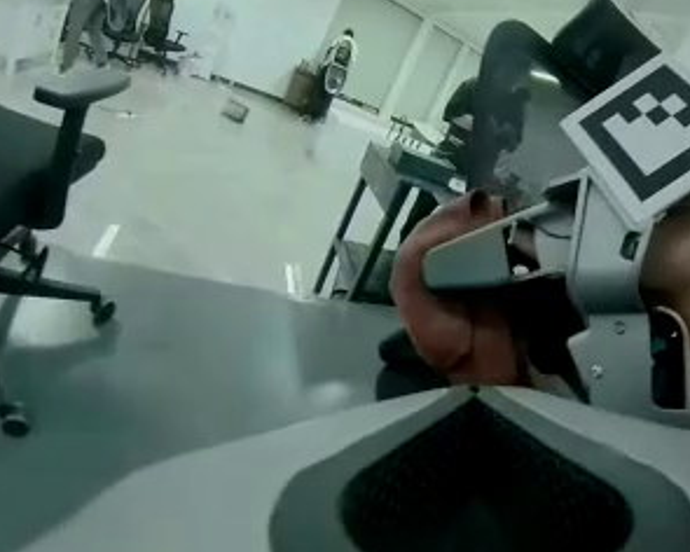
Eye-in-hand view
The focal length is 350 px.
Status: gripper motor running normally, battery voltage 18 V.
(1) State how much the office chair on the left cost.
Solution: I can't tell what the chair cost from a photo.
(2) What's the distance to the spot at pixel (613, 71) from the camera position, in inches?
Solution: 16.0 in
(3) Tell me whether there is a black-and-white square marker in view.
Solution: Yes, there is a black-and-white square marker on the right.
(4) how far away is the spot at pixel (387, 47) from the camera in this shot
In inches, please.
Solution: 197.1 in
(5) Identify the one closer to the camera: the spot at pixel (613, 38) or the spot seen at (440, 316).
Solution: The spot seen at (440, 316)
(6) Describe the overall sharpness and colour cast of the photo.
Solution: The photo is rather soft and blurry, with a greenish tint.
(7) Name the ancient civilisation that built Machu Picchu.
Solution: Machu Picchu was built by the Inca.
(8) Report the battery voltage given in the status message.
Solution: The battery voltage is 18 V.
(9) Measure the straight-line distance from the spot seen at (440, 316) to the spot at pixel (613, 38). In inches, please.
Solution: 22.3 in
